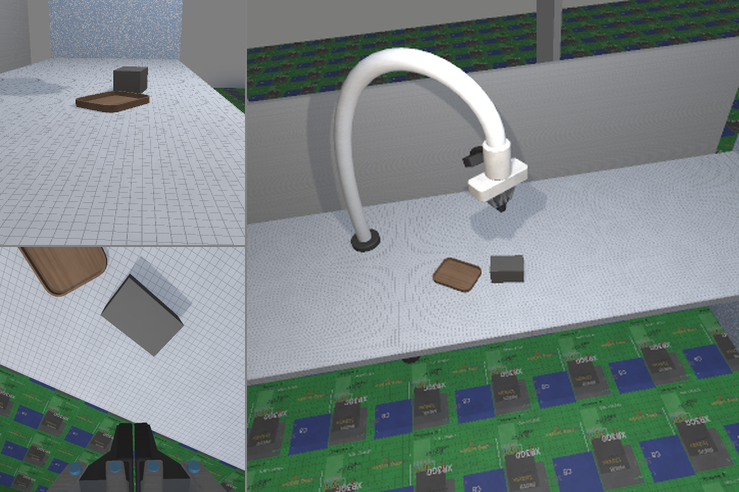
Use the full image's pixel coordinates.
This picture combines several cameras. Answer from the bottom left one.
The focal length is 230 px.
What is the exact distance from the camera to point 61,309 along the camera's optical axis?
1.119 feet

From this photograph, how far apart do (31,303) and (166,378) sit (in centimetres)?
24.5

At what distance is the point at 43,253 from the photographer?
30.4 centimetres

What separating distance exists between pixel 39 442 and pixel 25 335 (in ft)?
4.078

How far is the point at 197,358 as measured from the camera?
0.369 metres

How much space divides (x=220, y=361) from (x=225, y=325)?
62mm

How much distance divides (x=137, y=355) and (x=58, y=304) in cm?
14.5

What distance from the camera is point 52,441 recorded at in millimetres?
1427

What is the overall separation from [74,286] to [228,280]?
215mm

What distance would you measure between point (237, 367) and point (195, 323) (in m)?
0.111

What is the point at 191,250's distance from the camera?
296 millimetres

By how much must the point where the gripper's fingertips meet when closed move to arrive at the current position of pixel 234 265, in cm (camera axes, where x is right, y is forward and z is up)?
(14.6, 18.8, 17.8)

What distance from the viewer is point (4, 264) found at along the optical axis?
12.45 inches

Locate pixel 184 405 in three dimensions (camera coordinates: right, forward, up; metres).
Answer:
(0.115, 0.415, -0.068)

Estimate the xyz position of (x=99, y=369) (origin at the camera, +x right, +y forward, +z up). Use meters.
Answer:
(-0.040, 0.387, 0.000)

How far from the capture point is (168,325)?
0.964 ft

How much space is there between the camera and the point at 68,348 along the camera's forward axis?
0.371m

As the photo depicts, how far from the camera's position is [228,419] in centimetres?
42.6

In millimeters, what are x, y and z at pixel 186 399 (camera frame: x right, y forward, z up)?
(116, 408, -56)
